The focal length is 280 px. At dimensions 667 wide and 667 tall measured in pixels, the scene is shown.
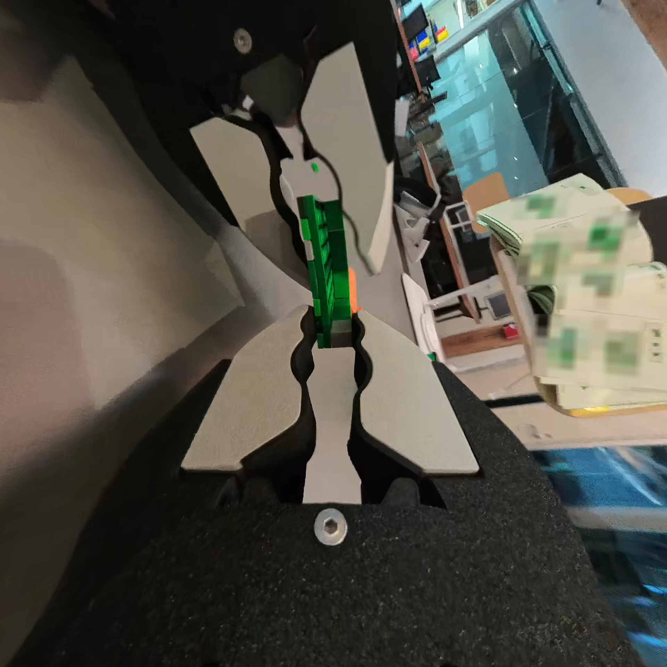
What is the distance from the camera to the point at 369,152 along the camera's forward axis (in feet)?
0.37

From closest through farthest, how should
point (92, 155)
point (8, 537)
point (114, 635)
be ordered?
point (114, 635) < point (8, 537) < point (92, 155)

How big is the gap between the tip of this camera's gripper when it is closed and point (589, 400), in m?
0.43

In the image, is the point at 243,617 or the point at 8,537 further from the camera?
the point at 8,537

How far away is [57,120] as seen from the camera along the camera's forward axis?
0.351ft

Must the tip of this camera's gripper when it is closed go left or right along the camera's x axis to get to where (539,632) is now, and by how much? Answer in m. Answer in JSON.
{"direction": "right", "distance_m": 0.029}

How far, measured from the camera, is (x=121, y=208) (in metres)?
0.12

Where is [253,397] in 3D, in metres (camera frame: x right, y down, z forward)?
(-0.023, 0.018, 0.080)

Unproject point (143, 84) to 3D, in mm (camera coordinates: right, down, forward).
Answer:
(-70, -92, 104)

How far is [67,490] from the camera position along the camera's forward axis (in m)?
0.08

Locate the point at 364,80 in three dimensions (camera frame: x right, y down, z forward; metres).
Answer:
(0.011, -0.091, 0.100)

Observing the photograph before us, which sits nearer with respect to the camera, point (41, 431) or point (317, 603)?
point (317, 603)

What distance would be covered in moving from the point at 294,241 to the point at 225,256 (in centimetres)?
4.9

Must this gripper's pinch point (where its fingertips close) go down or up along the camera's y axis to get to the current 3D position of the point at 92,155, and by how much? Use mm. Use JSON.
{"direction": "up", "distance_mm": 63}

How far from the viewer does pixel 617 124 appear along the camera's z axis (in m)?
3.16

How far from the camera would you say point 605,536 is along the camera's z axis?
138.75 inches

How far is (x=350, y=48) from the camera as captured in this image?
0.10m

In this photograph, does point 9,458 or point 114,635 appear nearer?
point 114,635

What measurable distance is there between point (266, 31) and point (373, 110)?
0.138 feet

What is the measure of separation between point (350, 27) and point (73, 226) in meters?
0.12

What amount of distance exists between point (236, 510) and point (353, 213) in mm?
119

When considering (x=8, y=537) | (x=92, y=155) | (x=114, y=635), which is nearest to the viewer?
(x=114, y=635)

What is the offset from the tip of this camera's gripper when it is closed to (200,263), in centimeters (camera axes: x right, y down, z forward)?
(-6.9, -2.7, 0.2)

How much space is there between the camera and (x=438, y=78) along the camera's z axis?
2.97m

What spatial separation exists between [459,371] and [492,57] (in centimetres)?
464.6

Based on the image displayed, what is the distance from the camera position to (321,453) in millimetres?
186

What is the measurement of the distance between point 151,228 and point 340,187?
0.09 m
